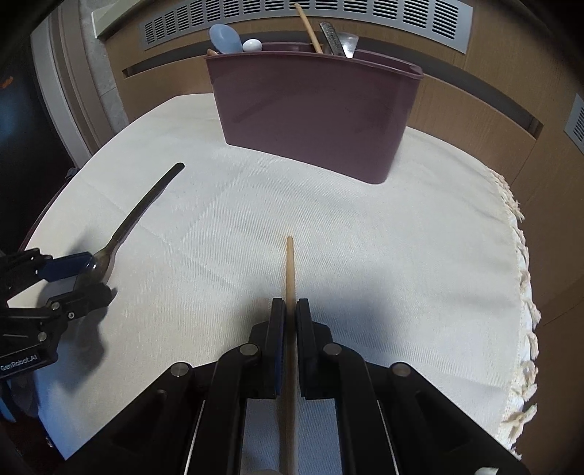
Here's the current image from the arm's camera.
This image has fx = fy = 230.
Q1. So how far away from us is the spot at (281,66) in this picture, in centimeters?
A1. ~12.7 centimeters.

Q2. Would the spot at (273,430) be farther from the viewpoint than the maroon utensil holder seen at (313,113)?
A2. No.

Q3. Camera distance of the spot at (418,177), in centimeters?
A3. ~19.0 centimeters.

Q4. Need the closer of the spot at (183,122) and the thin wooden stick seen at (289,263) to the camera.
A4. The thin wooden stick seen at (289,263).

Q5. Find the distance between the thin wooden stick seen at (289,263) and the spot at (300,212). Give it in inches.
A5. ~1.7 inches.

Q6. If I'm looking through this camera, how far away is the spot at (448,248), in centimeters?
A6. ~14.5 centimeters.

